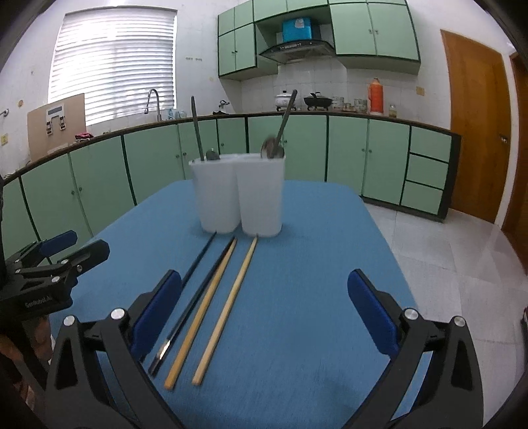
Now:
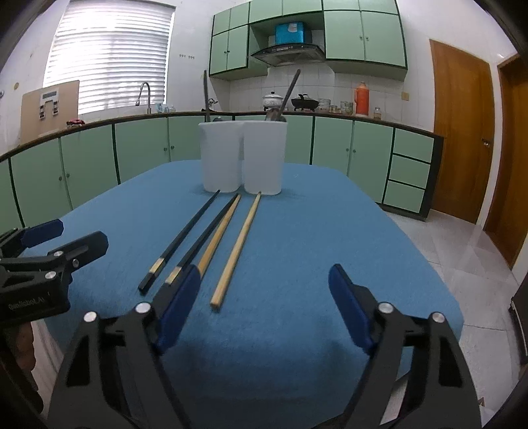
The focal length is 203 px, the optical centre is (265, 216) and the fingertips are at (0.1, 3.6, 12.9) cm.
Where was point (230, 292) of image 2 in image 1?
[210, 371]
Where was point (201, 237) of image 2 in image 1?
[190, 305]
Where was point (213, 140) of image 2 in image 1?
[205, 182]
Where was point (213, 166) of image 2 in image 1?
[208, 207]
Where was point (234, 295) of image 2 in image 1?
[214, 375]
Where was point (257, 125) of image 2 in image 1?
[250, 166]
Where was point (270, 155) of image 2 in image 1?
[266, 198]
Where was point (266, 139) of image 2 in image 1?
[260, 179]
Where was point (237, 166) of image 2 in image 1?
[233, 205]
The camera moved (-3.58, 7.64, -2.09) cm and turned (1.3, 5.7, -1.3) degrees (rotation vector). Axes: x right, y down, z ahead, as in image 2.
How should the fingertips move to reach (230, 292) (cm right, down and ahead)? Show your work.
Match in image 1: (210, 371)
Lens distortion: too large to triangulate
Depth by eye ≈ 14.5 cm
Right of the camera ≈ -2.7 cm
Down from the camera ≈ 5.8 cm
From the fingertips = (right, down, depth) - fingertips = (-2.7, 5.8, 14.5) - (0.1, 3.6, 12.9) = (-2.8, 2.2, 1.6) cm
Is that point where the fingertips would close? no
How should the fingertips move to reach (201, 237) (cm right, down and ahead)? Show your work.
Match in image 1: (190, 305)
Lens distortion: too large to triangulate
Depth by eye ≈ 20.6 cm
Right of the camera ≈ -6.7 cm
Down from the camera ≈ 2.2 cm
From the fingertips = (right, down, depth) - fingertips = (-6.7, 2.2, 20.6) - (0.1, 3.6, 12.9) = (-6.8, -1.4, 7.7) cm
Is that point where the fingertips would close? no
